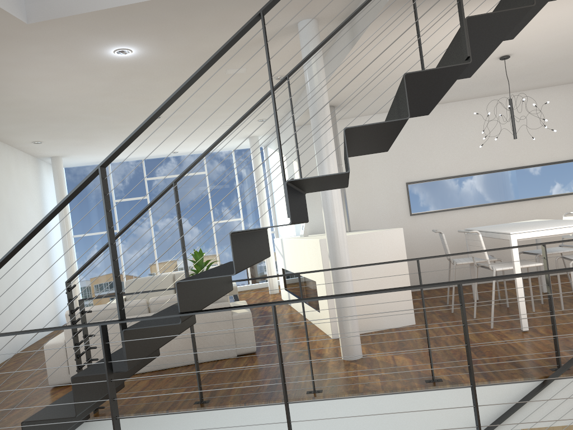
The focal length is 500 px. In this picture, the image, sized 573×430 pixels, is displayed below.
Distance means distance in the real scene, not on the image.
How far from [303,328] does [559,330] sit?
7.15 feet

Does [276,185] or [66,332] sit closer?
[66,332]

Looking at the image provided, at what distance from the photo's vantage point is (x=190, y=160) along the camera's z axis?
27.5 feet

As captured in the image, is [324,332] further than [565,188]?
No

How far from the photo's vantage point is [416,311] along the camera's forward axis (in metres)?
4.83

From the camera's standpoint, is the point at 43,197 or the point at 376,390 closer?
the point at 376,390

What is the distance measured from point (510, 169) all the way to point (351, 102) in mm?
2155

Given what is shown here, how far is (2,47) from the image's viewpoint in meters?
3.27

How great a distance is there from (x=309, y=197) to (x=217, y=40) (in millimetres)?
2843

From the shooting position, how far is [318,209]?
6.16 metres

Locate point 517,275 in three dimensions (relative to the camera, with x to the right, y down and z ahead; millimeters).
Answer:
(822, 168, 1767)

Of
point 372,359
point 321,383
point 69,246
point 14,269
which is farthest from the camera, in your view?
point 69,246

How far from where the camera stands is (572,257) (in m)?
3.91

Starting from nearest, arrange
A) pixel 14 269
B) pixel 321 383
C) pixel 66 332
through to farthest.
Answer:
pixel 321 383 → pixel 66 332 → pixel 14 269

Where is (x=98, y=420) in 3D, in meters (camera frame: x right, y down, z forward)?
(-1.14, 1.16, 3.00)

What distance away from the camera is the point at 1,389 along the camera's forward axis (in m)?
3.94

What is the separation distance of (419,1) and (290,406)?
248 centimetres

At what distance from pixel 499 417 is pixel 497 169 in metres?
3.86

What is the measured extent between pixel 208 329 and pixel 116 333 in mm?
707

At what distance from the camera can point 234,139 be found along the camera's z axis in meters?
7.52

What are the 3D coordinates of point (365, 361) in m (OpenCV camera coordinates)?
(0.54, 0.91, 3.40)

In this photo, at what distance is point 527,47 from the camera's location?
412 centimetres

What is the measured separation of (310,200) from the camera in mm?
6164
